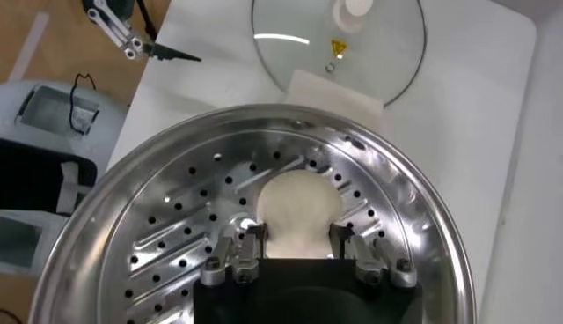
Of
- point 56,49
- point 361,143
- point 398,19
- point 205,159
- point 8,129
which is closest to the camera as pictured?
point 361,143

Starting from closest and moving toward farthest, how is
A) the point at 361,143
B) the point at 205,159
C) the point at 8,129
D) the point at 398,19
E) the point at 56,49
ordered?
1. the point at 361,143
2. the point at 205,159
3. the point at 398,19
4. the point at 8,129
5. the point at 56,49

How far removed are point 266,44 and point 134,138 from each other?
234 millimetres

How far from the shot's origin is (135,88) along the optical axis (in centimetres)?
112.0

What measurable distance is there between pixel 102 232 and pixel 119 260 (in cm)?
3.8

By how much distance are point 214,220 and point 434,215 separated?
183mm

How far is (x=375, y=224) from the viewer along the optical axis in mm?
274

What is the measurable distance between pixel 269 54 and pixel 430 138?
0.286 metres

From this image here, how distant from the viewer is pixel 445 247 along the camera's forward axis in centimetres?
22.1

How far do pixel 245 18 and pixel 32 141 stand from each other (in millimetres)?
772

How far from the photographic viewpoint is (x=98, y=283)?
22.5cm

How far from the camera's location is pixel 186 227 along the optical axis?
25.3 cm

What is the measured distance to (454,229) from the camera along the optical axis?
0.712 ft

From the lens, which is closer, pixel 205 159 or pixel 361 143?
pixel 361 143

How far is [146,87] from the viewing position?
1.331 ft

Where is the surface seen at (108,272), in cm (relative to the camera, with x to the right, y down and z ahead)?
(-14.4, 8.9, 23.3)

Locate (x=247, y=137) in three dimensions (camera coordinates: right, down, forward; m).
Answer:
(-0.032, -0.022, 0.249)

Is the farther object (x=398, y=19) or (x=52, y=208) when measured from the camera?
(x=52, y=208)

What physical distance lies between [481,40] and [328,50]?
0.916ft

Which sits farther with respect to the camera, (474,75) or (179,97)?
(474,75)

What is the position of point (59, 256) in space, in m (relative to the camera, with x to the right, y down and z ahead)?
(-0.140, 0.058, 0.177)

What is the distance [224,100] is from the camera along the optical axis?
0.418 m

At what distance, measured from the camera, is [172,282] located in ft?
0.813
